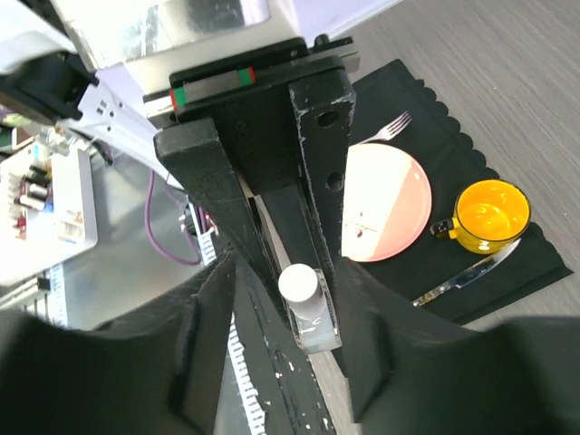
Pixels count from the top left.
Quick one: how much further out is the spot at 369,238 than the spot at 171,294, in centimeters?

Roughly 48.0 cm.

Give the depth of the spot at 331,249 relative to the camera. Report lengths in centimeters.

Roughly 16.6 cm.

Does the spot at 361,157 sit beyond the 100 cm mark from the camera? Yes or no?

No.

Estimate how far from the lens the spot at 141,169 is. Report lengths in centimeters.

Roughly 80.3 cm.

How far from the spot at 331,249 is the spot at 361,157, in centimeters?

Roughly 48.7 cm.

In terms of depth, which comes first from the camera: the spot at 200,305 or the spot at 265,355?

The spot at 200,305.

